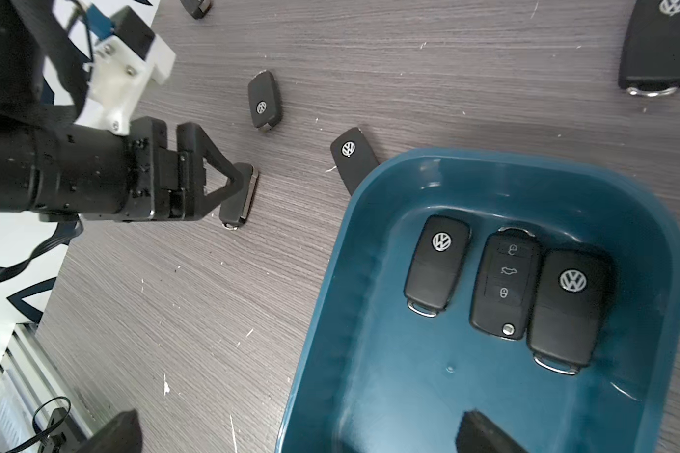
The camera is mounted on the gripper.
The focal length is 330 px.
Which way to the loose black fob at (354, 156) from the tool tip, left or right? Right
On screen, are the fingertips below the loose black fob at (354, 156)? Yes
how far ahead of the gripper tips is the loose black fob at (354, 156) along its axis 23.4 cm
